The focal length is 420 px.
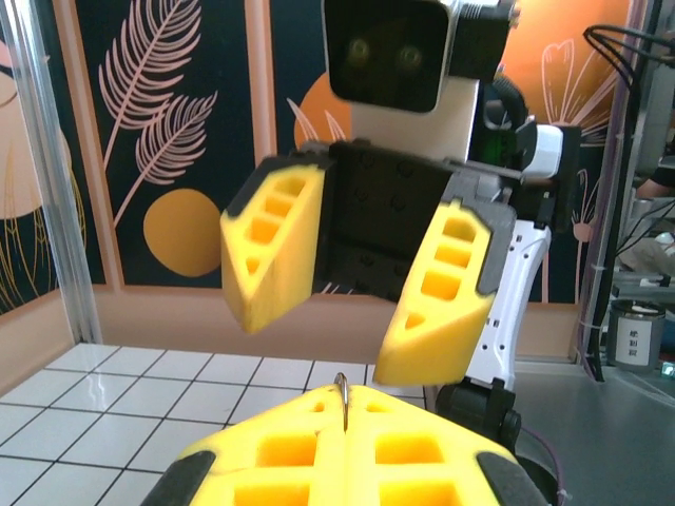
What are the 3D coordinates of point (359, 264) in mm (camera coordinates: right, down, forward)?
(11, 4, 191)

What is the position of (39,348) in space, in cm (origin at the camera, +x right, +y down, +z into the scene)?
(-58.5, 18.4, 81.6)

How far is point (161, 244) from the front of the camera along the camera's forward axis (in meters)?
0.844

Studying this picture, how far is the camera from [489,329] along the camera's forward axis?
466 millimetres

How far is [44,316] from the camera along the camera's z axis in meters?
0.825

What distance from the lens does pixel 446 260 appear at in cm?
13.5

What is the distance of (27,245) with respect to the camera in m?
0.781

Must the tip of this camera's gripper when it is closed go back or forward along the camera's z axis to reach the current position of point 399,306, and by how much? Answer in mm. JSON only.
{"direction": "forward", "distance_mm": 25}

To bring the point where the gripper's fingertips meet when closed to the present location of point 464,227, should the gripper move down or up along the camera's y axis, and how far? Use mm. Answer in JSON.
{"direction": "up", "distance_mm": 44}

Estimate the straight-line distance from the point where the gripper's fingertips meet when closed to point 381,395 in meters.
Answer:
0.014

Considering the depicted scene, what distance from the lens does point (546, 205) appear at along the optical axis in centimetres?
47.9

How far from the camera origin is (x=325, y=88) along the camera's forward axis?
0.712m

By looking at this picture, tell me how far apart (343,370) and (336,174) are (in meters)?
0.633

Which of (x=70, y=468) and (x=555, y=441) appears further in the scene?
(x=555, y=441)

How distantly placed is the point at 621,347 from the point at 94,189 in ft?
3.392

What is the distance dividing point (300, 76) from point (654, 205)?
24.22 inches

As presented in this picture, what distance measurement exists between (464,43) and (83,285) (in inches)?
37.43

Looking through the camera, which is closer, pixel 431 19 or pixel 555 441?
pixel 431 19

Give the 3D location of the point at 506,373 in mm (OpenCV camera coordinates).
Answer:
(185, 127, 447)

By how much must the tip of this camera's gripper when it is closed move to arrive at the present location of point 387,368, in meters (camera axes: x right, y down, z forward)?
(0.013, -0.003, 0.020)

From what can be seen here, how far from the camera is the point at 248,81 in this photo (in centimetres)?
72.8

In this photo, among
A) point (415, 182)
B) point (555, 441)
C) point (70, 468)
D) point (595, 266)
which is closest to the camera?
point (415, 182)

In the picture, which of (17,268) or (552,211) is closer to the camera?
(552,211)

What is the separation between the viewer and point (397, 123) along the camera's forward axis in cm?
16.7

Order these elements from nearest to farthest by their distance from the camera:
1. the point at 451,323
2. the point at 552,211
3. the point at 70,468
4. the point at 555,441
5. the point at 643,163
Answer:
the point at 451,323
the point at 552,211
the point at 70,468
the point at 555,441
the point at 643,163

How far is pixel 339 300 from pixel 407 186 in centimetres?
66.5

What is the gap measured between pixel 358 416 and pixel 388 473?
0.016 metres
